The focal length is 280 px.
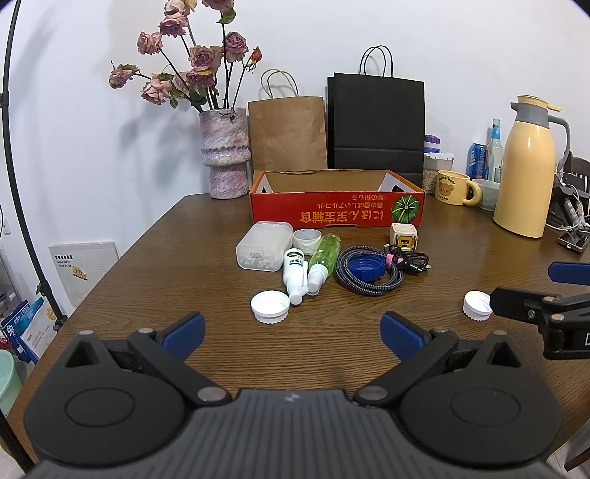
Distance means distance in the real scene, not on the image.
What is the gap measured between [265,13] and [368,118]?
444mm

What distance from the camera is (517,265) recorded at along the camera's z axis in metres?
0.355

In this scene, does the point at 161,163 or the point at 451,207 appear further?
the point at 161,163

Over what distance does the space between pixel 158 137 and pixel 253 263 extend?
0.628 meters

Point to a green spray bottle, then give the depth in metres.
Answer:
[325, 258], 0.353 metres

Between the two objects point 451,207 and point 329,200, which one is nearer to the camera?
point 329,200

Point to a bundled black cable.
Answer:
(411, 262)

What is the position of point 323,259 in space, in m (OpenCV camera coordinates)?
(0.038, 0.017, 0.351)

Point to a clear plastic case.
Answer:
[264, 246]

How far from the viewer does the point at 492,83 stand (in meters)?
0.651

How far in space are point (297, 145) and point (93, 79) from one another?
75.4 centimetres

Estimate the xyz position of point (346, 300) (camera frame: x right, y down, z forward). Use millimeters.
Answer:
(62, 63, 312)

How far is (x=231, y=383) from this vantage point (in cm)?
21.0

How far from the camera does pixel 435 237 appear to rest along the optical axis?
45.8 centimetres

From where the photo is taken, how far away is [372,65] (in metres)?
0.660

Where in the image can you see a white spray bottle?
[295,273]

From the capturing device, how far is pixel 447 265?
14.58 inches

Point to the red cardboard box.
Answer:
(337, 210)

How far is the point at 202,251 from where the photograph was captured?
1.443ft

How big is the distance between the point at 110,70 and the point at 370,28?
2.734 feet

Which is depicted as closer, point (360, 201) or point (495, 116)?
point (360, 201)

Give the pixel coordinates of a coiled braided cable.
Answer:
[365, 280]

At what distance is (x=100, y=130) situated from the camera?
2.297ft
